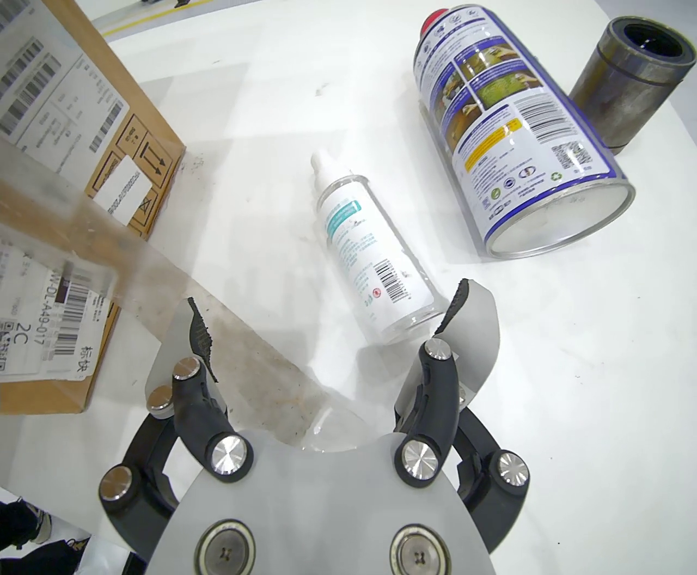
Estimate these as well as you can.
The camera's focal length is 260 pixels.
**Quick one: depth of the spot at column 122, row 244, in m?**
About 0.186 m.

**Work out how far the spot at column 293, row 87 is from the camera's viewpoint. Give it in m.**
About 0.257 m.

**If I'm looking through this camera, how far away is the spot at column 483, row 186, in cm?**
About 13.1 cm.

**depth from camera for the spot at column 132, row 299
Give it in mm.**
About 190 mm.

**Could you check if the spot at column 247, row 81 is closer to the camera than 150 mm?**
No.

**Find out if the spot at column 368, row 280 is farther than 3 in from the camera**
Yes.

